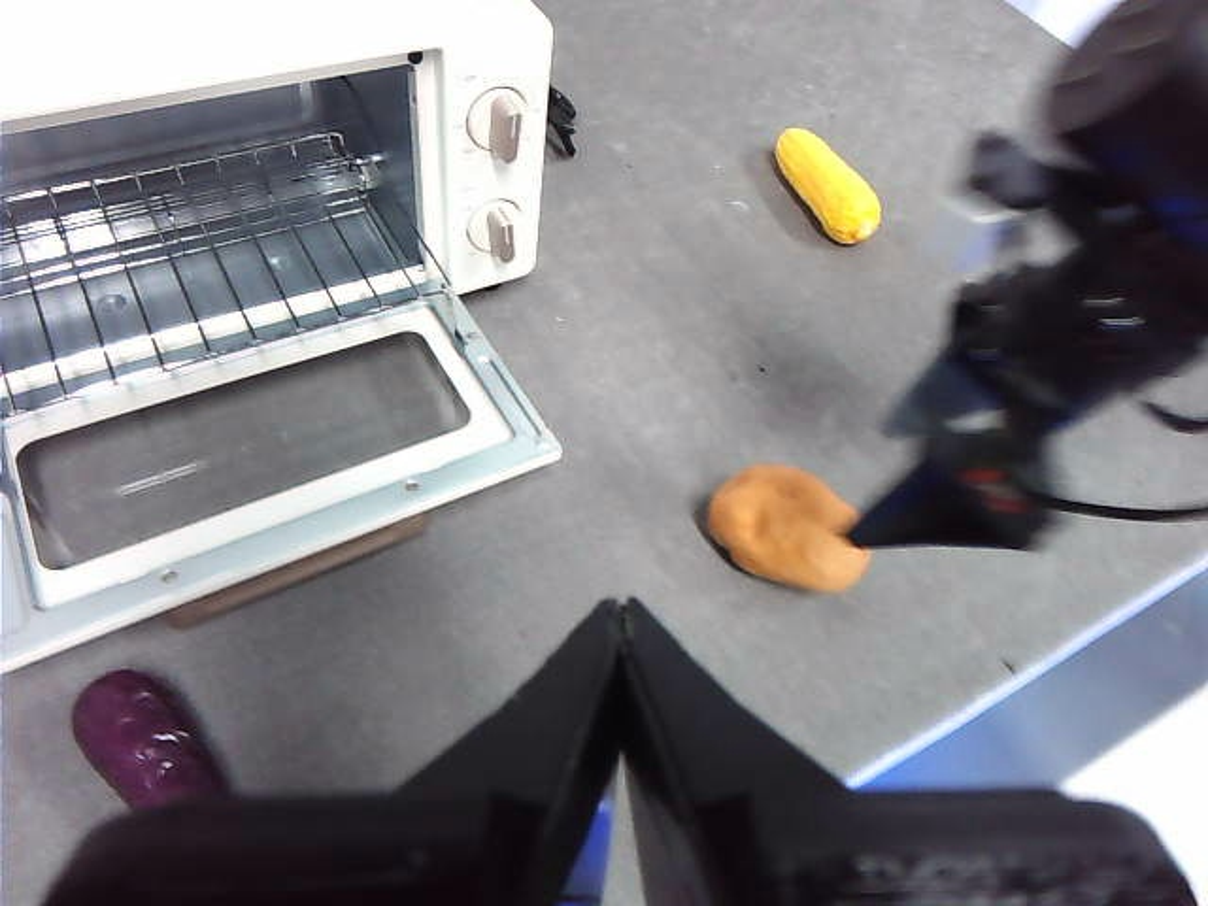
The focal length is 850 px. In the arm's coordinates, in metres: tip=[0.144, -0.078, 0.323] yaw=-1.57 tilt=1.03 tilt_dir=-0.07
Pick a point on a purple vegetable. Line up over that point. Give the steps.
Purple vegetable: at (142, 738)
Spot straight below the gripper: below the image
Gap right in the image ≈ -0.178 m
Gap up in the image ≈ 0.083 m
Image right, in the arm's axes = (cos(yaw), sin(yaw)) = (cos(-1.57), sin(-1.57)) = (0.001, -1.000)
Image up, in the arm's axes = (-sin(yaw), cos(yaw)) = (1.000, 0.001)
Move = gap right × image right + gap up × image up = -0.178 × (0.001, -1.000) + 0.083 × (1.000, 0.001) = (0.083, 0.178) m
Target = tip + move = (0.144, -0.078) + (0.083, 0.178) = (0.227, 0.100) m
Distance to move = √(0.083² + 0.178²) = 0.196 m
Lined up before the move (within 0.02 m)? 0.196 ≥ 0.02, so no
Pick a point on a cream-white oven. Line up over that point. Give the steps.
Cream-white oven: at (474, 46)
Spot straight below the gripper: below the image
Gap right in the image ≈ -0.062 m
Gap up in the image ≈ 0.380 m
Image right, in the arm's axes = (cos(yaw), sin(yaw)) = (cos(-1.57), sin(-1.57)) = (0.001, -1.000)
Image up, in the arm's axes = (-sin(yaw), cos(yaw)) = (1.000, 0.001)
Move = gap right × image right + gap up × image up = -0.062 × (0.001, -1.000) + 0.380 × (1.000, 0.001) = (0.380, 0.062) m
Target = tip + move = (0.144, -0.078) + (0.380, 0.062) = (0.524, -0.016) m
Distance to move = √(0.380² + 0.062²) = 0.385 m
Lined up before the move (within 0.02 m)? 0.385 ≥ 0.02, so no
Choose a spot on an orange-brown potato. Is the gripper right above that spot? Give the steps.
Orange-brown potato: at (784, 531)
Spot straight below the gripper: below the image
Gap right in the image ≈ 0.122 m
Gap up in the image ≈ 0.204 m
Image right, in the arm's axes = (cos(yaw), sin(yaw)) = (cos(-1.57), sin(-1.57)) = (0.001, -1.000)
Image up, in the arm's axes = (-sin(yaw), cos(yaw)) = (1.000, 0.001)
Move = gap right × image right + gap up × image up = 0.122 × (0.001, -1.000) + 0.204 × (1.000, 0.001) = (0.204, -0.122) m
Target = tip + move = (0.144, -0.078) + (0.204, -0.122) = (0.348, -0.200) m
Distance to move = √(0.204² + (-0.122)²) = 0.238 m
Lined up (within 0.02 m)? 0.238 ≥ 0.02, so no
